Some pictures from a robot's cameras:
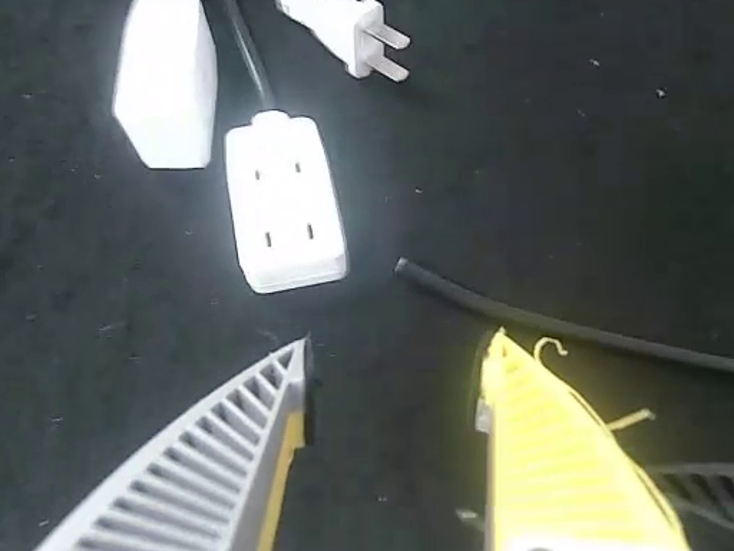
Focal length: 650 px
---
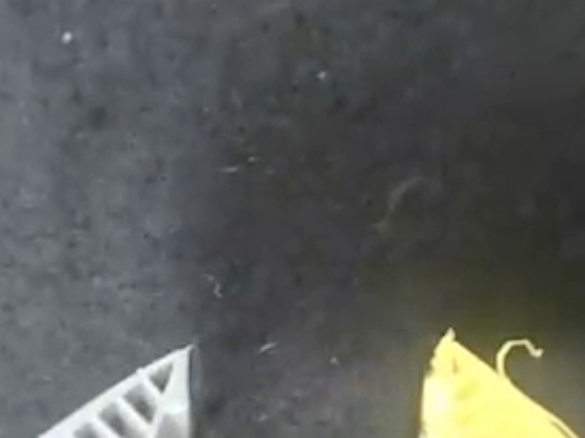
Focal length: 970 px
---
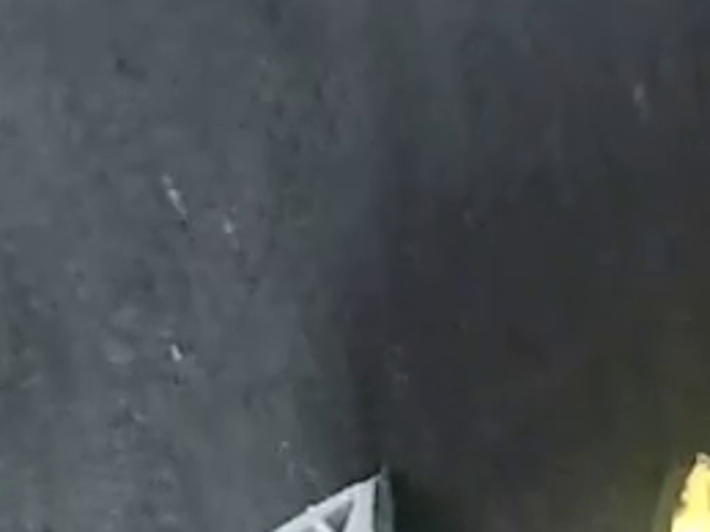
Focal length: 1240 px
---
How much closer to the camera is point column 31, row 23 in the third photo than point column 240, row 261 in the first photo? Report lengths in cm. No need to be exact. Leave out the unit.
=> 7
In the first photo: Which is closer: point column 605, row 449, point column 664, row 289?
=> point column 605, row 449
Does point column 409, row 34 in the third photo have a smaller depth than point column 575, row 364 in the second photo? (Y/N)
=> Y.
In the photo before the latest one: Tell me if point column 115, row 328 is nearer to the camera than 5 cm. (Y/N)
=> N.
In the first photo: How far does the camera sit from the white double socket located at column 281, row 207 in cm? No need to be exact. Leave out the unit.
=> 18
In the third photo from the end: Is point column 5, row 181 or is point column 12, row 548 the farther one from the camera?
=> point column 5, row 181
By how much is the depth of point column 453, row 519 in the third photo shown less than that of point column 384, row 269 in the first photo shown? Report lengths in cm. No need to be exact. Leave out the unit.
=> 8
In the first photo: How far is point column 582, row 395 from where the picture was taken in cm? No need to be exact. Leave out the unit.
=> 19
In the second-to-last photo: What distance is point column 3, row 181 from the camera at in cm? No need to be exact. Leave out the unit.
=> 12
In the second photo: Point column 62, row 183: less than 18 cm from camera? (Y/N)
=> Y.
